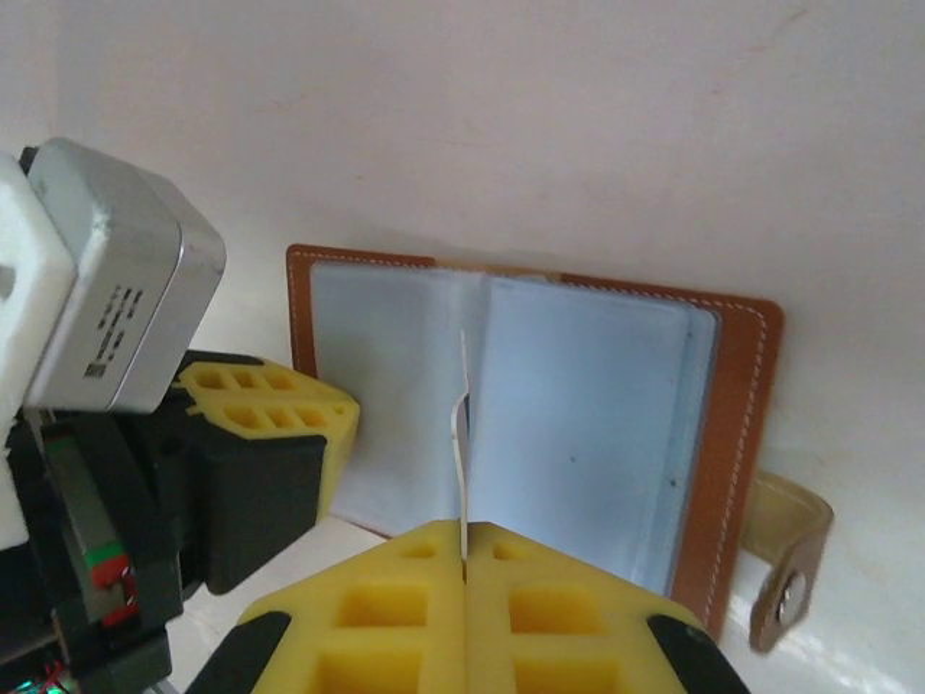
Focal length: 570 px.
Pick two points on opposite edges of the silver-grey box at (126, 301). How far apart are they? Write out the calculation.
Physical size ≈ 5.1 cm
Edges: (126, 162), (126, 411)
Size in pixels = 411 - 162 = 249 px
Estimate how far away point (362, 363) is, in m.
0.206
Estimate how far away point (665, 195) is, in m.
0.150
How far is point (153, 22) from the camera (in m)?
0.257
